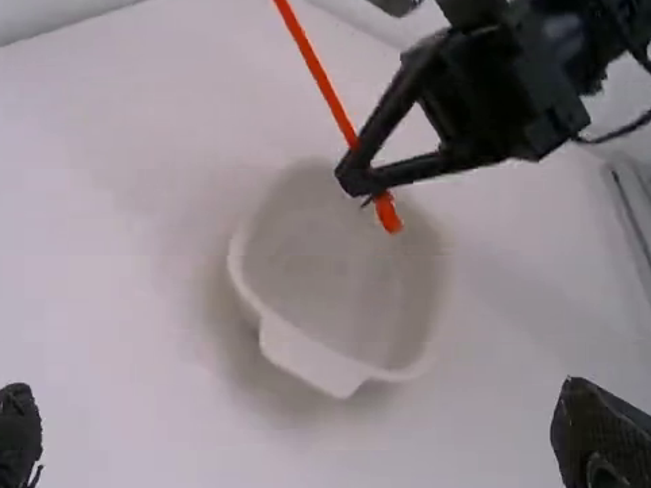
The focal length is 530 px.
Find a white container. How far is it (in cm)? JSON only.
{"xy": [342, 294], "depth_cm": 38.5}
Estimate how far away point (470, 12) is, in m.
0.25
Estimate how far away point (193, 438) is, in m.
0.27
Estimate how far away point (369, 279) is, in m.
0.41
